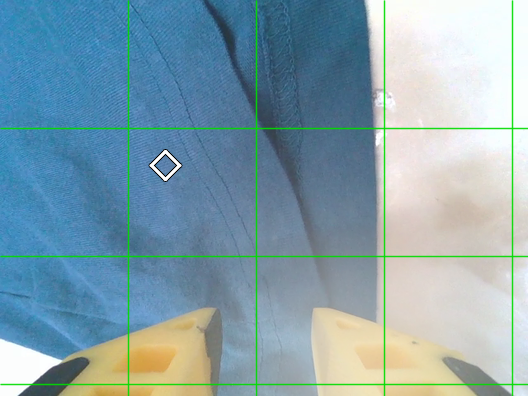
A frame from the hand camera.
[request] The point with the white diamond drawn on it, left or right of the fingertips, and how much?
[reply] 32 mm to the left
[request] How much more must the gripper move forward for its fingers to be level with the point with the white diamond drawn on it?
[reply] Approximately 30 mm
